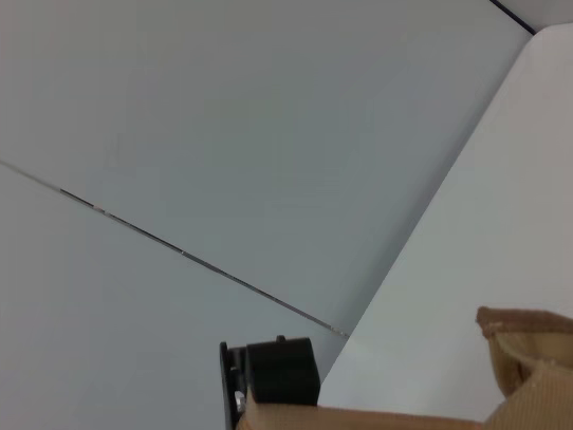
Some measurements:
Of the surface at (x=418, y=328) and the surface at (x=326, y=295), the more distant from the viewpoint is the surface at (x=326, y=295).
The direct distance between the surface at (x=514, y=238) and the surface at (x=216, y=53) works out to 34.1 centimetres.
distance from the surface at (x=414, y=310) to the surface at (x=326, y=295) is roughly 12.9 centimetres
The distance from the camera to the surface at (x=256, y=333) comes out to 73.4 centimetres.
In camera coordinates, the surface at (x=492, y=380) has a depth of 51.7 centimetres.
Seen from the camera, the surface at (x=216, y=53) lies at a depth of 65.6 centimetres.
